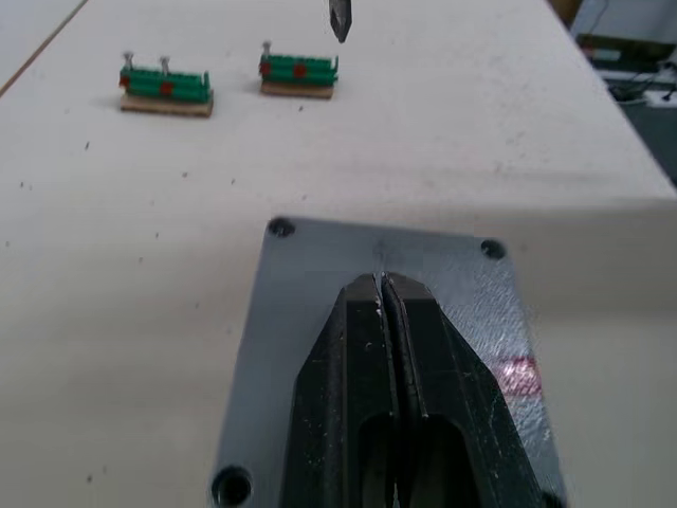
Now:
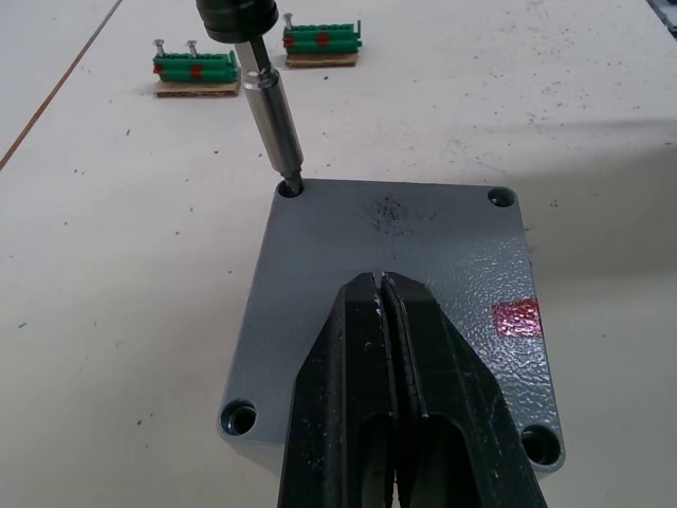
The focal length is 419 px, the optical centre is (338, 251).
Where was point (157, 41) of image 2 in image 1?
[126, 55]
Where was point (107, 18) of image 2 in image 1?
[68, 22]
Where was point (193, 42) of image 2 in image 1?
[165, 59]
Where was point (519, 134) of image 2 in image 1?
[488, 181]
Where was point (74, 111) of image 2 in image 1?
[24, 117]
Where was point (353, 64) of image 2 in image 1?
[329, 97]
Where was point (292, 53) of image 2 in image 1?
[268, 80]
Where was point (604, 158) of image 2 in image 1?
[564, 209]
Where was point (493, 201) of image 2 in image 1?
[485, 251]
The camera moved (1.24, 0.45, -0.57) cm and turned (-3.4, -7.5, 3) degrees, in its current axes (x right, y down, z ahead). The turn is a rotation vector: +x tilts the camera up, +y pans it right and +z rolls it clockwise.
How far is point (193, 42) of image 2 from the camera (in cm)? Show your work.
In image 1: (165, 59)
Lens distortion: small
With the camera's turn undone = (165, 59) rotated by (3.4, 7.5, -3) degrees = (212, 46)
Parallax in x = 212 − 193 = 19 px
Pixels from centre = 212 − 338 = -126 px
Depth = (focal length × move right − pixels from centre × move ahead) / parallax = (419 × 1.24 − (-126) × (-0.57)) / 19 = (519.56 − 71.82) / 19 = 447.74 / 19 = 23.6 cm
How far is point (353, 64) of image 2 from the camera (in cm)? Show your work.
In image 1: (329, 97)
Lens distortion: small
With the camera's turn undone = (329, 97) rotated by (3.4, 7.5, -3) degrees = (375, 67)
Parallax in x = 375 − 353 = 22 px
Pixels from centre = 375 − 338 = 37 px
Depth = (focal length × move right − pixels from centre × move ahead) / parallax = (419 × 1.24 − 37 × (-0.57)) / 22 = (519.56 − (-21.09)) / 22 = 540.65 / 22 = 24.6 cm
